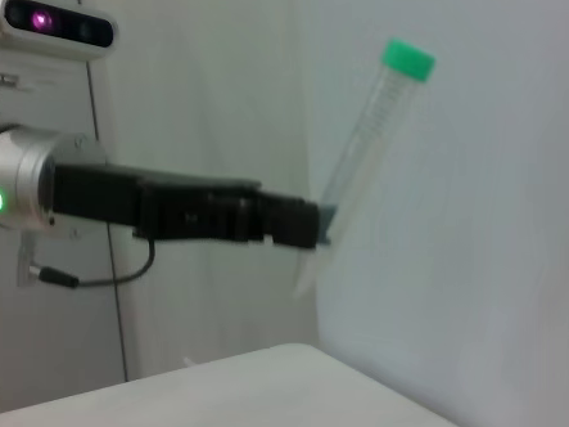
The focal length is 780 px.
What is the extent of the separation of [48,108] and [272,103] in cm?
97.4

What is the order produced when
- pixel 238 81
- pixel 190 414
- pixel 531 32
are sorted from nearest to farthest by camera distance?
1. pixel 531 32
2. pixel 190 414
3. pixel 238 81

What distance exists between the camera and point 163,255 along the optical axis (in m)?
1.72

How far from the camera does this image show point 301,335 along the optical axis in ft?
3.94

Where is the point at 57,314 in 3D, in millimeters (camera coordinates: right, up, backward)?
(-602, -267, -2066)

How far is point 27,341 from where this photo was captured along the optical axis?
6.744ft

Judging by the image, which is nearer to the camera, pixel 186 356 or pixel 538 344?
pixel 538 344

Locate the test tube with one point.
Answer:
[364,148]

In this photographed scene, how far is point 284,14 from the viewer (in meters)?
1.10

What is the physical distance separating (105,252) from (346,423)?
1.45 meters

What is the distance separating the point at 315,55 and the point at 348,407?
1.181ft

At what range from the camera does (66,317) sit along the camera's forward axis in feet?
6.81

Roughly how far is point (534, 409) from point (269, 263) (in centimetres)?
69.1

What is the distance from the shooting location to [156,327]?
1852 mm

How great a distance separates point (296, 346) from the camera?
0.94 meters

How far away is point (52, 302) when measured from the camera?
2055 mm

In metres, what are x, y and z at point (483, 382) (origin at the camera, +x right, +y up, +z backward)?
(0.168, -0.143, -0.664)

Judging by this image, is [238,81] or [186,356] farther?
[186,356]
